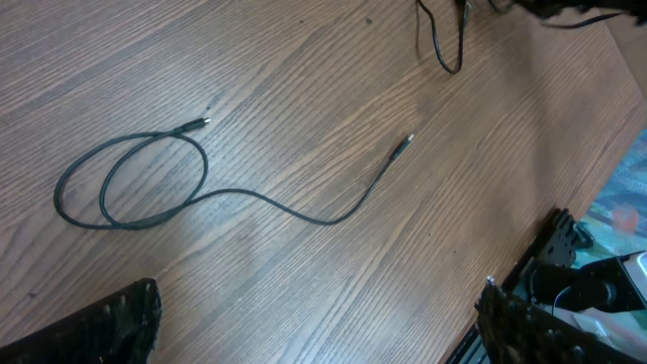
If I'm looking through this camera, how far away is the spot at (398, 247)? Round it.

47 centimeters.

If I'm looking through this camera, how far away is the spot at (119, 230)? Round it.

34 centimeters.

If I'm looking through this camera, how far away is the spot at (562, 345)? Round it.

6 centimeters.

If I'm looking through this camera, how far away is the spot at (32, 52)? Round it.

33 centimeters.

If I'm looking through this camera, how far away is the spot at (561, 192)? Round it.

60 centimeters.

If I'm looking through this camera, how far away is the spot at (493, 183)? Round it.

54 centimeters.

